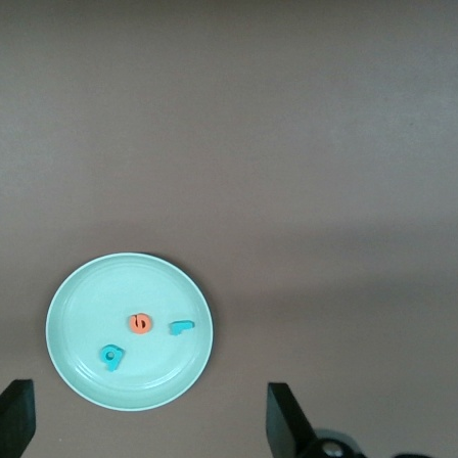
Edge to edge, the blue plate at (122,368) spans 0.197 m.
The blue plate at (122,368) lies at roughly 0.498 m from the camera.
